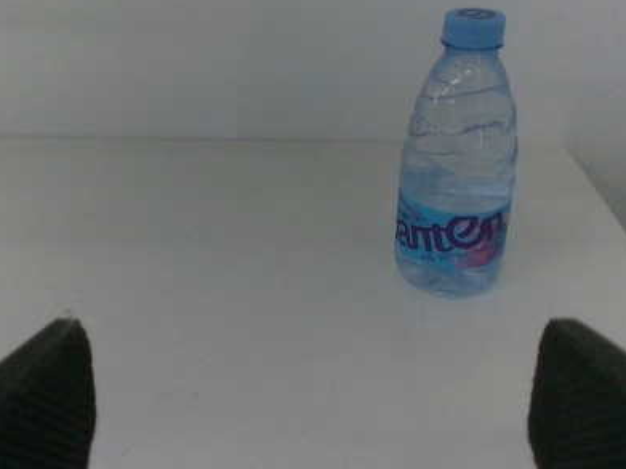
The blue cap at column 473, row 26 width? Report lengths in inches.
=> 1.2 in
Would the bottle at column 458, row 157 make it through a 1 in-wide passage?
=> nope
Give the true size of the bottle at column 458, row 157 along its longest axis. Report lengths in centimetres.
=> 16.9 cm
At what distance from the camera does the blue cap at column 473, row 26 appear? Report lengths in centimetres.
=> 37.8 cm
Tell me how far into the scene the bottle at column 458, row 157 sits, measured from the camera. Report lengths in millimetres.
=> 404 mm
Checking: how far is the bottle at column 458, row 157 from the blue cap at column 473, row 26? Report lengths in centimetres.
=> 7.2 cm
